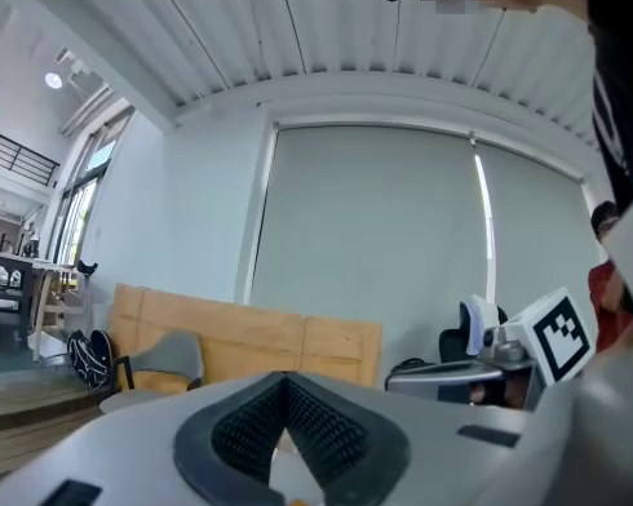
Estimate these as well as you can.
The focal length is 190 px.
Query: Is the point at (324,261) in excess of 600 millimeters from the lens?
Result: yep
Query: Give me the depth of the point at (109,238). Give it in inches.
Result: 53 inches
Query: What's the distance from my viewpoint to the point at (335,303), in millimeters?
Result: 1248 millimeters
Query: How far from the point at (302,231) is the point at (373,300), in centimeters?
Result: 67 centimeters
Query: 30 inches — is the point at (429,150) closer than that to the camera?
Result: nope
